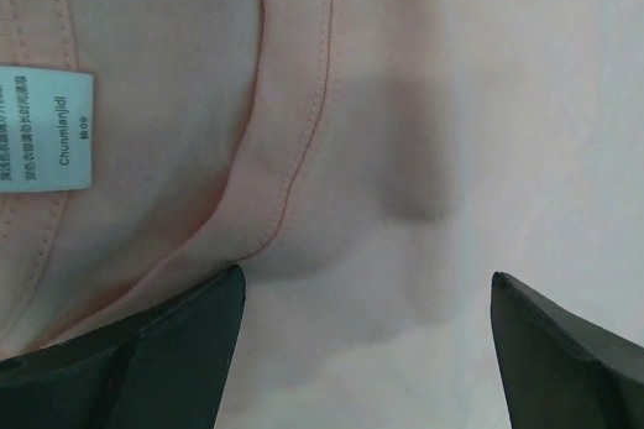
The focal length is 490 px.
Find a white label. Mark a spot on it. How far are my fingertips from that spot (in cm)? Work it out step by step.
Where the fingertips would meet: at (364, 280), depth ≈ 14.9 cm
White label: at (40, 127), depth ≈ 10.7 cm
Forward = object depth − fingertip depth = 10.7 − 14.9 = -4.2 cm
Right of the fingertips ≈ -7.1 cm
Down from the fingertips ≈ -3.9 cm
Straight-line distance = √(forward² + right² + down²) = √((-4.2)² + (-7.1)² + (-3.9)²) = 9.1 cm
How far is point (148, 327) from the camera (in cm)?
9.5
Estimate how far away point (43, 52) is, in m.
0.10
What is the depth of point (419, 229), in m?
0.19
